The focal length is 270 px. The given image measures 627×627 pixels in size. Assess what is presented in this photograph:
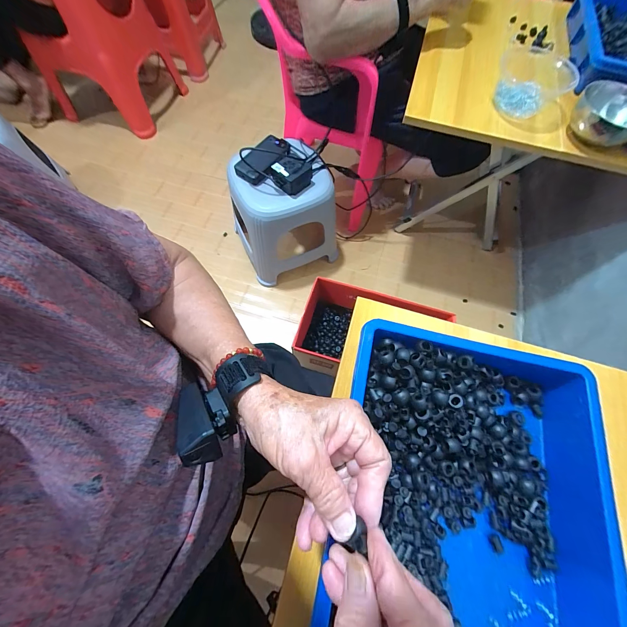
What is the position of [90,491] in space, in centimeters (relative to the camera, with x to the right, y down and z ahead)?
(-14.4, 11.5, 17.4)

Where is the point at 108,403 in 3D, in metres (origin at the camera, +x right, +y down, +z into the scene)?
(-0.155, 0.068, 0.203)

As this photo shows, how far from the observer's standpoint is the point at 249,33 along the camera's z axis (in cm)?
154.8

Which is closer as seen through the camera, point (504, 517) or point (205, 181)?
point (504, 517)

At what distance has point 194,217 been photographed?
3.564 ft

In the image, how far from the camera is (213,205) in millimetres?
1095

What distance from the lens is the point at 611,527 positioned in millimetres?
240

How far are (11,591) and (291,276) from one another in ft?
2.80

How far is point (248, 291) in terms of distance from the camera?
3.111 ft

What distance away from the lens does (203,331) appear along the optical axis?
10.34 inches

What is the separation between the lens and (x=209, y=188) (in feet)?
3.61

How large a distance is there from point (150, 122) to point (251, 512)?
5.134 feet

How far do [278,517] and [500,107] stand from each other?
1.05 metres

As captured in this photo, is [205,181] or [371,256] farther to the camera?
[205,181]

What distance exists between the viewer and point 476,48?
597 millimetres

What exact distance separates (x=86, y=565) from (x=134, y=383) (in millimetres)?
120

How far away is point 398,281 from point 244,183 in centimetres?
60.2

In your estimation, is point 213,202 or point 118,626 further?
point 213,202

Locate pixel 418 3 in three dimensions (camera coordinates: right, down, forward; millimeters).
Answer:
(201, -596, 517)

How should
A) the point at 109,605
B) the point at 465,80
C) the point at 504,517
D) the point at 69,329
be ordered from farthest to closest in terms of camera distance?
1. the point at 465,80
2. the point at 504,517
3. the point at 109,605
4. the point at 69,329

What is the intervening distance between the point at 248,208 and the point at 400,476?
66.8cm

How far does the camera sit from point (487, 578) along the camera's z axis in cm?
26.4

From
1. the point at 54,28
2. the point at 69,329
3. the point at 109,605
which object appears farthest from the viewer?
the point at 54,28
